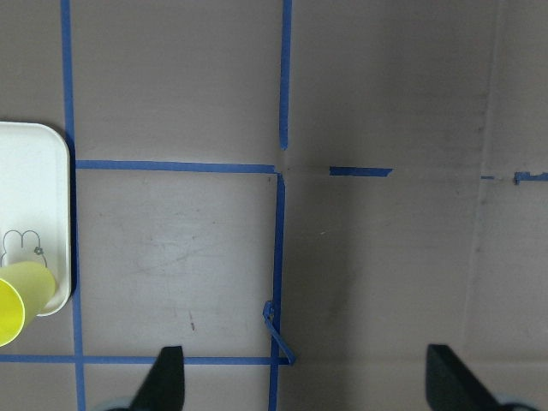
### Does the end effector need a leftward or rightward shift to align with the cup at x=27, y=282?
Left.

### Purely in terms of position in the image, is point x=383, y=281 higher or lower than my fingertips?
Higher.

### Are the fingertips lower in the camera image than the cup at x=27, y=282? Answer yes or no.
Yes.

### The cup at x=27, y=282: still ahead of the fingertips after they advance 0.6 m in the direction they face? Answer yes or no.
No.

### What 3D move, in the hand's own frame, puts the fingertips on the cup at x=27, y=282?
Left by 0.271 m; down by 0.048 m; forward by 0.247 m.

